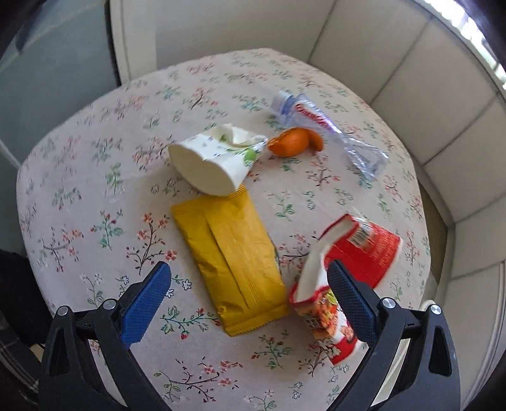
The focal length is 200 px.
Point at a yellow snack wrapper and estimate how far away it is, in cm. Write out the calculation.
Location: (227, 239)
Endpoints: (201, 273), (271, 241)
Span in pixels = sqrt((271 - 201)^2 + (273 - 241)^2) = 77 px
Physical span ≈ 6.7 cm
Distance from the camera = focal length * physical span / span in pixels = 200 * 6.7 / 77 = 17.4 cm
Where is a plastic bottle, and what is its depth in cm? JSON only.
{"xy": [294, 112], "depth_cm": 21.8}
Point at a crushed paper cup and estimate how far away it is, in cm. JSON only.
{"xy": [215, 160], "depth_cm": 15.2}
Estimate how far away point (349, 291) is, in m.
0.078
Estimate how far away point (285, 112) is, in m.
0.231
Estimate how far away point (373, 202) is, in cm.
23.9
